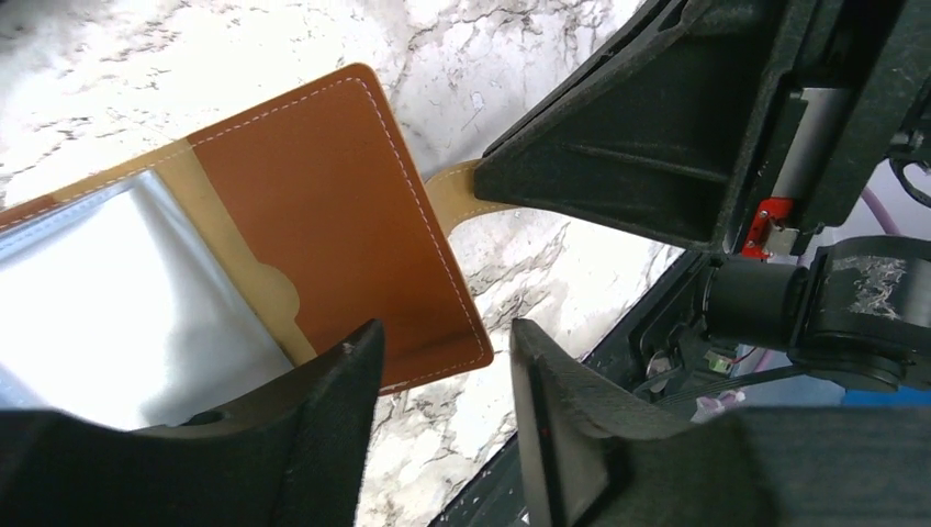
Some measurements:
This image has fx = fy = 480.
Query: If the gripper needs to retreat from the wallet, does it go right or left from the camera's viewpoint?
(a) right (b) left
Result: (a) right
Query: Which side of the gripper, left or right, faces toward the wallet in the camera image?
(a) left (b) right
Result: (a) left
